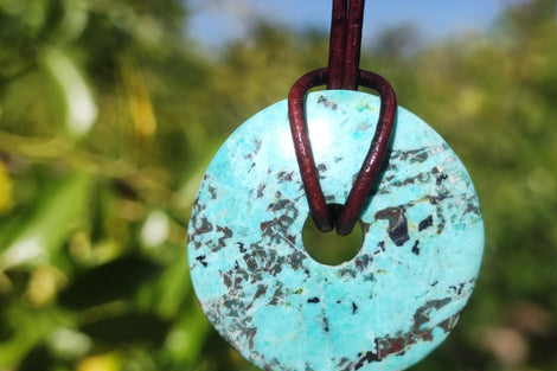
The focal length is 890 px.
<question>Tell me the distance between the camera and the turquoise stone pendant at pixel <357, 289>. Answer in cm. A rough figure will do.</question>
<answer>about 12cm</answer>
